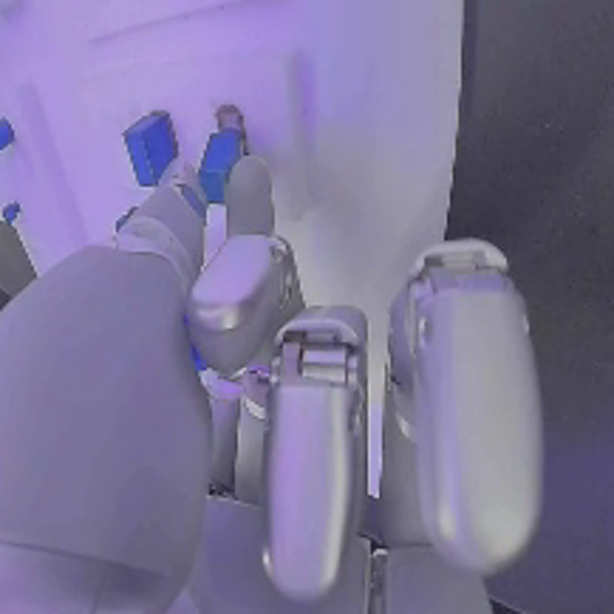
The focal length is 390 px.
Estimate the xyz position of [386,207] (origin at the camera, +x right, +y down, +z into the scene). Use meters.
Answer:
(0.029, -0.027, 0.136)

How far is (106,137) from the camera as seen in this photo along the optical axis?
0.17 meters

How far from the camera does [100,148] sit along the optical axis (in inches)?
7.11

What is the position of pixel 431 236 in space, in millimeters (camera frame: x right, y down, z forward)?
(44, -19, 135)

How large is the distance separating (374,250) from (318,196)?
0.088ft

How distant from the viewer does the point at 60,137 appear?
0.627ft

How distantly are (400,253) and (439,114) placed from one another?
4.5 centimetres

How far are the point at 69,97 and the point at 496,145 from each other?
20.1 centimetres

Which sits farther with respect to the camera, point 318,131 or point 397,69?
point 318,131

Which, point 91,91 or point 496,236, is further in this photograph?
point 91,91

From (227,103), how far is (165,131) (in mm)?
31

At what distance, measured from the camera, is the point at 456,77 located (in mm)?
103

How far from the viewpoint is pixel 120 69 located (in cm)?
14.2

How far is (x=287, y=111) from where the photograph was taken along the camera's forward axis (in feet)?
0.40

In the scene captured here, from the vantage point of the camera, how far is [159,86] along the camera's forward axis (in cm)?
13.6

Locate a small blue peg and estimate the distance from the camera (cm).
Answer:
[151,145], 13.6 cm

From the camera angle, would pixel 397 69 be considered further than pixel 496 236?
No

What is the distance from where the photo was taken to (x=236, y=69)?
12.0 centimetres
